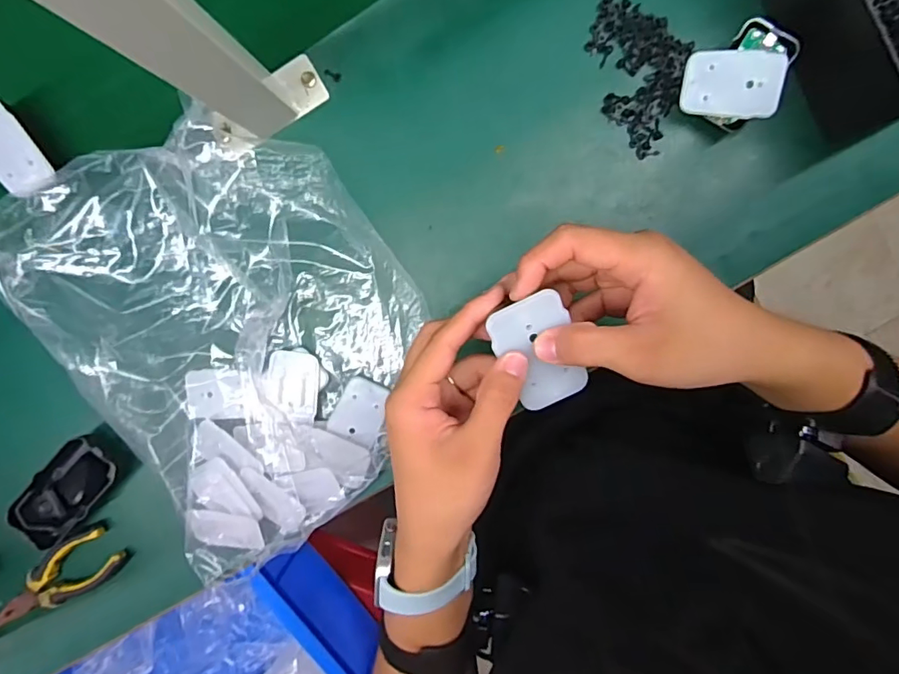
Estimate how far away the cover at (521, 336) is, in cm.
28.9
